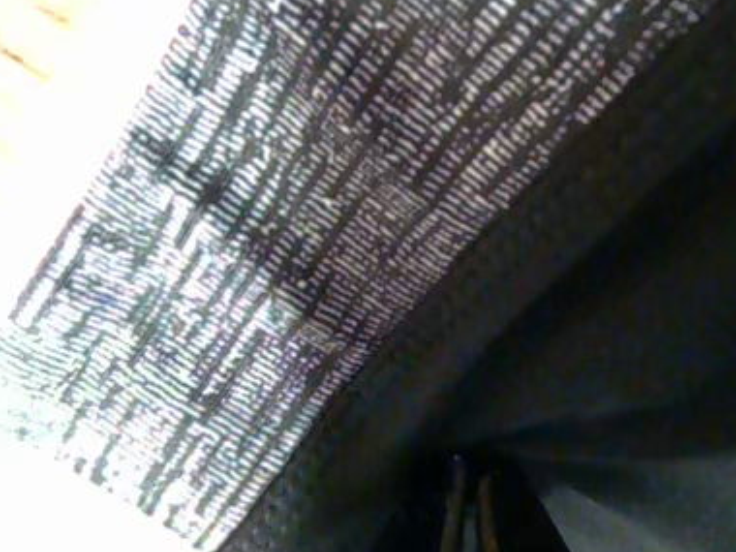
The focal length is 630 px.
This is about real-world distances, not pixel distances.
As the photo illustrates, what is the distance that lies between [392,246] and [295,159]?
0.02m

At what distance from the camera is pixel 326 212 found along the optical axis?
79 mm

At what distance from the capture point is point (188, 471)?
0.349ft

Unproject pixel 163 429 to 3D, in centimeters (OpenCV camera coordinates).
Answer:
(-3.1, 2.4, 10.3)

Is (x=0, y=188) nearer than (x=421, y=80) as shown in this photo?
No

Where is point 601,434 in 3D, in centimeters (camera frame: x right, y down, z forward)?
(3.4, 2.3, 8.8)

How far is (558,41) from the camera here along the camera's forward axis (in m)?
0.06

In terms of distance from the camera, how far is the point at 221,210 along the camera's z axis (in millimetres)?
81

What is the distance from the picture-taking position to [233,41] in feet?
0.23

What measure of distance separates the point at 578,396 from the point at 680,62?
1.83 inches

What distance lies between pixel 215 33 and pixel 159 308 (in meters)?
0.04

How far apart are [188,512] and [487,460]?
0.177 feet

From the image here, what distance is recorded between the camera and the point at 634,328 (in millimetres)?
78

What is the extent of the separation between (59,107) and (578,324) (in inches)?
2.80

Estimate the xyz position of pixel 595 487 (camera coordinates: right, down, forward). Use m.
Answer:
(0.035, 0.033, 0.095)

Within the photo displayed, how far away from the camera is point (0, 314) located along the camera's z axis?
0.10 m

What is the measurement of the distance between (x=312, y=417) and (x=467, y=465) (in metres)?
0.02

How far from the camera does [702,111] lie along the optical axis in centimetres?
6.3

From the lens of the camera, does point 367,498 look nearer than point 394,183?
No

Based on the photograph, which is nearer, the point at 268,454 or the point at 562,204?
the point at 562,204

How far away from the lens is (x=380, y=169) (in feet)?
0.24
